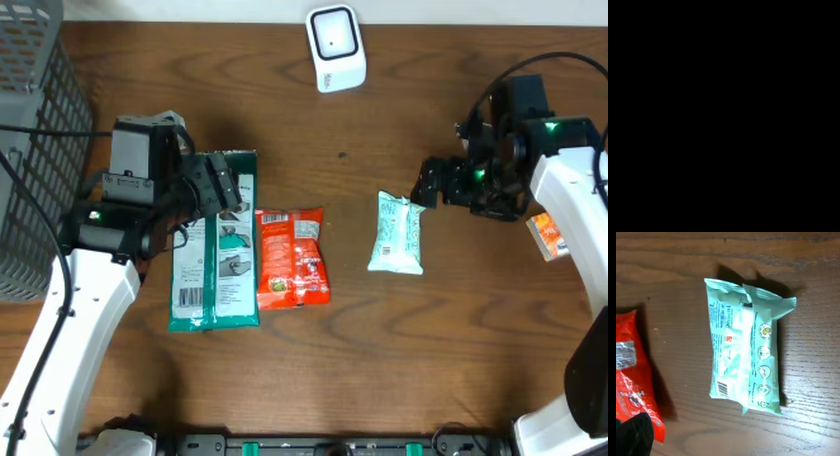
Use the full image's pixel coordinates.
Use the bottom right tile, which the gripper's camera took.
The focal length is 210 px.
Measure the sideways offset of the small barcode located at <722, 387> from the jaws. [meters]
left by 0.033 m
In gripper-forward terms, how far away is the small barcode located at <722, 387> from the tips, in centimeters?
~10.8 cm
